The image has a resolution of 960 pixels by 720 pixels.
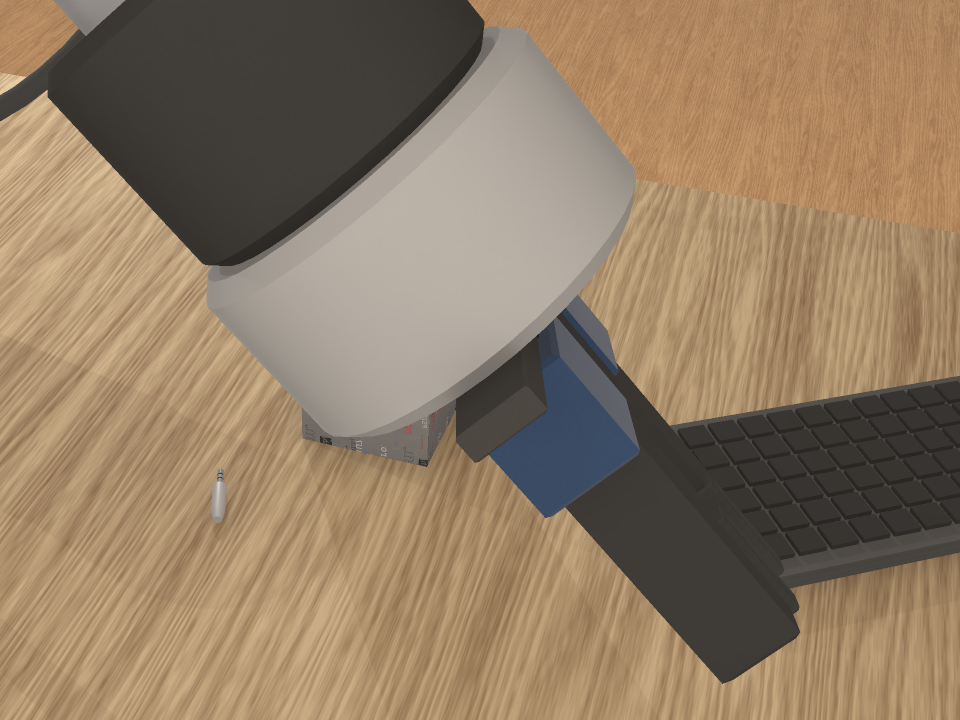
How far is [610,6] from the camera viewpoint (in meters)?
3.50

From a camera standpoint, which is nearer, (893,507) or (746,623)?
(746,623)

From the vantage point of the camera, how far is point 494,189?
0.828 feet

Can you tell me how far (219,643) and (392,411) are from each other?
0.49m

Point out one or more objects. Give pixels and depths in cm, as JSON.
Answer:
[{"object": "plug", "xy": [218, 497], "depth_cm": 79.6}]

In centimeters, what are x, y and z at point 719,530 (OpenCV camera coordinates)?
(4.8, 3.4, 29.8)

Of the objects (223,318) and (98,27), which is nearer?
(98,27)

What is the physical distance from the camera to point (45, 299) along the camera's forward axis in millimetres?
953

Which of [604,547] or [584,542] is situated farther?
[584,542]

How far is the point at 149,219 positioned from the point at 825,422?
1.593 feet

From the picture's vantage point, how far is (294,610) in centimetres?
74.2

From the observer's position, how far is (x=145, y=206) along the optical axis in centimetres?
105.4

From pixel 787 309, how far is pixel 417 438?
0.30 m

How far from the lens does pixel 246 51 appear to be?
0.24 metres

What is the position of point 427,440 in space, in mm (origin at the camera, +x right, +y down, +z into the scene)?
(-29, 45, 825)

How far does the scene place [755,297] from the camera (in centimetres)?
99.9

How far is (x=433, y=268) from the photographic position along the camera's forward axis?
25.1 cm

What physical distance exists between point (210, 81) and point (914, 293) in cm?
84.2
